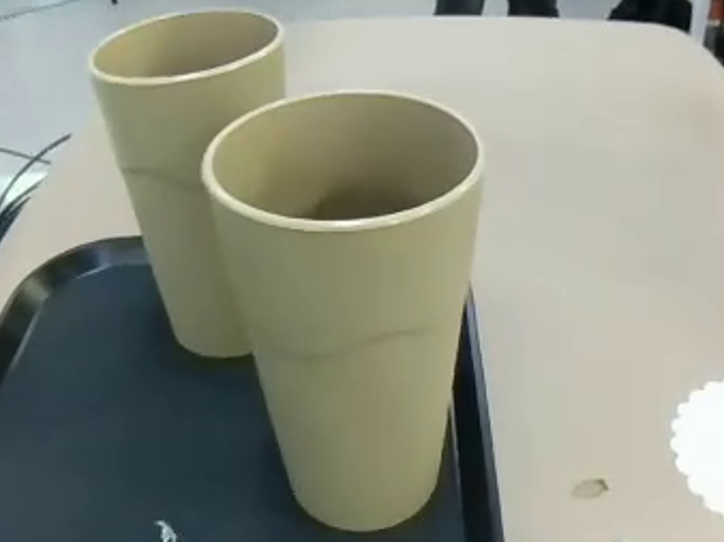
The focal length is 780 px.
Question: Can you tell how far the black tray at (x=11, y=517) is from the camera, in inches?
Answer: Roughly 12.5 inches.

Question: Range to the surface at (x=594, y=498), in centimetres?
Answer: About 31.7 centimetres from the camera.

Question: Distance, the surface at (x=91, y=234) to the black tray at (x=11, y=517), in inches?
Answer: That's roughly 8.9 inches.

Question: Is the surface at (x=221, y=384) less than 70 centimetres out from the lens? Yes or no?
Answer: Yes.

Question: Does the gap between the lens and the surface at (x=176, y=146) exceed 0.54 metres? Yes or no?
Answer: No.

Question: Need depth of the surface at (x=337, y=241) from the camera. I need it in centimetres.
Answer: Roughly 20.4 centimetres from the viewpoint.

